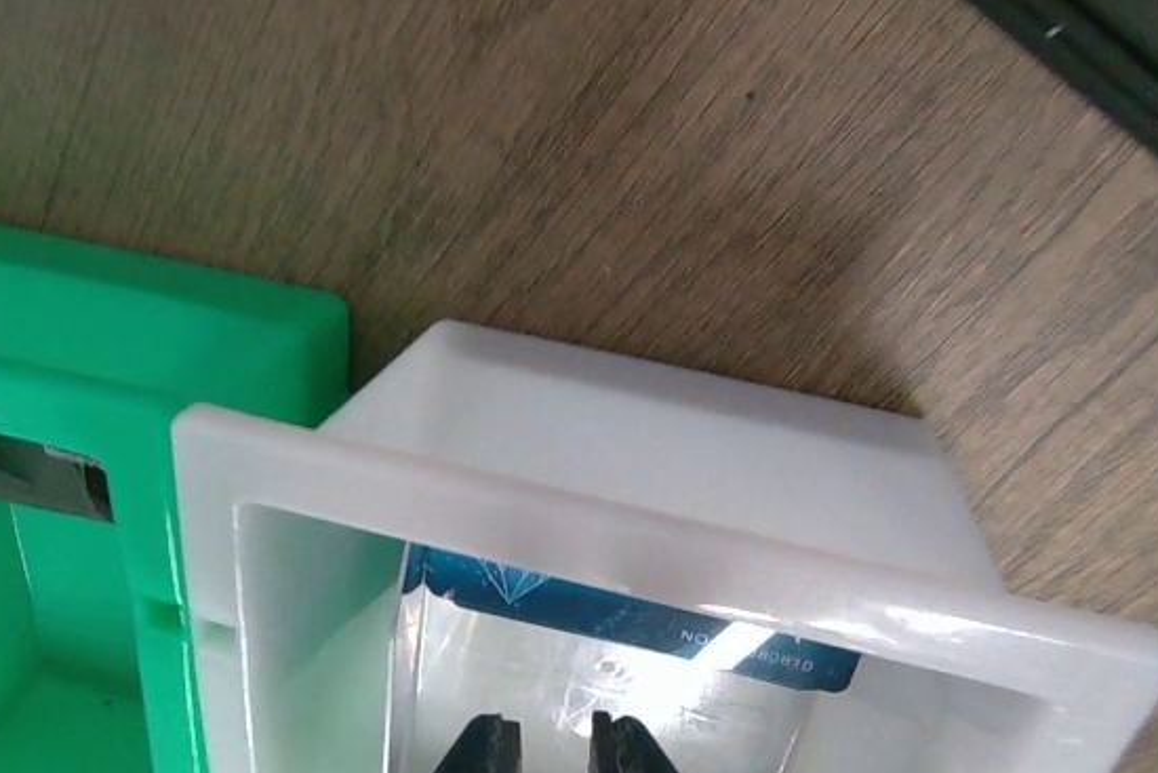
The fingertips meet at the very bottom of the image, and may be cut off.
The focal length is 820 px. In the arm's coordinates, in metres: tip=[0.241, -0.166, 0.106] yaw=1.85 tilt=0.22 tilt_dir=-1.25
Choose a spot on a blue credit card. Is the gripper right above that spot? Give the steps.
Blue credit card: at (485, 586)
Going straight down, the gripper lands at: (651, 446)
Error right in the image ≈ -0.031 m
Error up in the image ≈ -0.026 m
Image right, in the arm's axes = (cos(yaw), sin(yaw)) = (cos(1.85), sin(1.85)) = (-0.276, 0.961)
Image up, in the arm's axes = (-sin(yaw), cos(yaw)) = (-0.961, -0.276)
Move = error right * image right + error up * image up = -0.031 * (-0.276, 0.961) + (-0.026) * (-0.961, -0.276) = (0.034, -0.023) m
New position = tip + move = (0.241, -0.166) + (0.034, -0.023) = (0.275, -0.189) m
Distance to move = sqrt(0.034^2 + (-0.023)^2) = 0.041 m
Lined up (within 0.02 m)? 0.041 >= 0.02, so no
